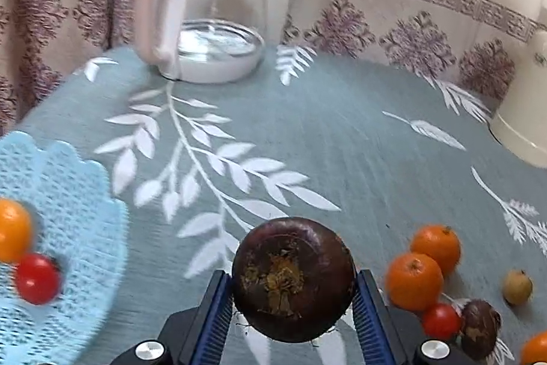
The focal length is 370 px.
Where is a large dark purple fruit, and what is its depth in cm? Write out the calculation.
Position in the image: (292, 279)
Edge pixels: (293, 217), (293, 343)
Apparent size = 343 − 217 = 126 px
Real size ≈ 4.2 cm
Distance = focal length × real size / apparent size = 370 × 4.2 / 126 = 12.3 cm
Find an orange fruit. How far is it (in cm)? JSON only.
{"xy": [546, 351], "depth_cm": 18.5}
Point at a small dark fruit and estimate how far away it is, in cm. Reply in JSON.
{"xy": [480, 328], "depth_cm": 19.4}
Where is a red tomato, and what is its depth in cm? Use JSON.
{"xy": [36, 279], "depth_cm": 16.6}
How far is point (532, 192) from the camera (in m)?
0.391
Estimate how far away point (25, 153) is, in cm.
21.1
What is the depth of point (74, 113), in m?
0.320
